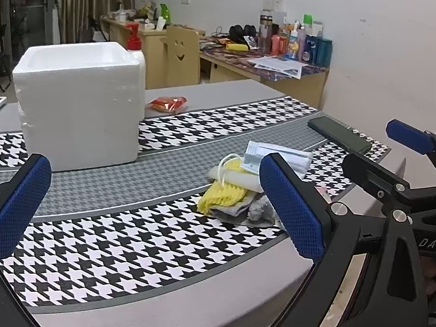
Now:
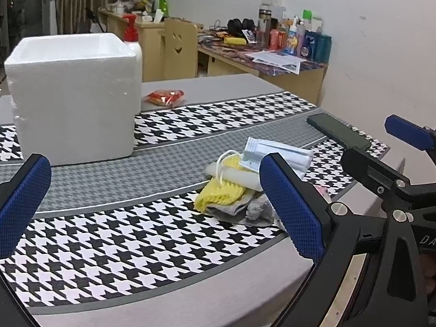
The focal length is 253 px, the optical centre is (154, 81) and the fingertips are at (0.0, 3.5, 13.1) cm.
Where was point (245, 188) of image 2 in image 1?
[247, 190]
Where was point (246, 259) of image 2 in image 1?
[248, 258]
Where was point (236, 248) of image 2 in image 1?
[238, 247]
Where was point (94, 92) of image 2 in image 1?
[100, 99]
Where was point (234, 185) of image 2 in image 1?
[235, 187]
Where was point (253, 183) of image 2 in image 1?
[254, 184]
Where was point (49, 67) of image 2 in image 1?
[56, 76]
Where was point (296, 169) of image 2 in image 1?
[296, 170]
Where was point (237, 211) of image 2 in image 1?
[239, 212]
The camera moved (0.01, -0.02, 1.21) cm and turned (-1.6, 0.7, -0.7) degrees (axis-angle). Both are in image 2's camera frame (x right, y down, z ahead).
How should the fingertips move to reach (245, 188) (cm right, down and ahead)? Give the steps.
Match in image 1: (247, 190)
Lens distortion: too large to triangulate
Estimated depth ~ 26.3 cm
Right of the camera ~ 10.7 cm
Down from the camera ~ 12.5 cm
From the fingertips = (right, down, depth) - fingertips = (10.7, 12.5, 26.3) - (0.0, 3.5, 13.1) = (10.7, 9.0, 13.2) cm
Between the fingers? no
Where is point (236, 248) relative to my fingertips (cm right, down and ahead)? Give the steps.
Match in image 1: (238, 247)
Lens distortion: too large to triangulate
Estimated depth ~ 21.9 cm
Right of the camera ~ 8.8 cm
Down from the camera ~ 18.0 cm
From the fingertips = (right, down, depth) - fingertips = (8.8, 18.0, 21.9) - (0.0, 3.5, 13.1) = (8.8, 14.5, 8.8) cm
Between the fingers? no
